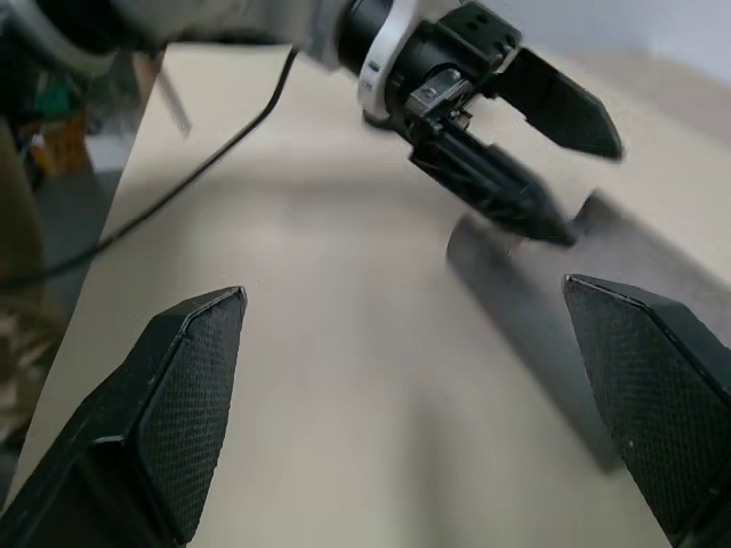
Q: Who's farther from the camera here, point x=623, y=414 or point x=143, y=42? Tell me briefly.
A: My answer is point x=143, y=42.
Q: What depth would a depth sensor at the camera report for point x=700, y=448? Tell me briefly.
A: I'd say 6.1 cm.
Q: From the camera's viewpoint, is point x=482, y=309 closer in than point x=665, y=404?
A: no
